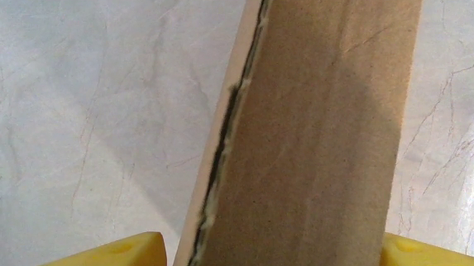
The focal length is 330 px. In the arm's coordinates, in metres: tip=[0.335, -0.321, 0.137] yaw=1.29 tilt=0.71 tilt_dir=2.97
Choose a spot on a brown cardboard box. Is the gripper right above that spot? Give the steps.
Brown cardboard box: at (280, 246)
Where the gripper would land: (262, 250)
Offset right in the picture: about 0.005 m
Offset up in the picture: about 0.003 m
Picture right, in the arm's axes = (cos(yaw), sin(yaw)) = (cos(1.29), sin(1.29)) = (0.277, 0.961)
Picture up, in the arm's axes = (-sin(yaw), cos(yaw)) = (-0.961, 0.277)
Move = offset right * picture right + offset up * picture up = 0.005 * (0.277, 0.961) + 0.003 * (-0.961, 0.277) = (-0.001, 0.006) m
Goal = tip + move = (0.335, -0.321) + (-0.001, 0.006) = (0.334, -0.315) m
Length of the move = sqrt((-0.001)^2 + 0.006^2) = 0.006 m
Lined up (within 0.02 m)? 0.006 < 0.02, so yes
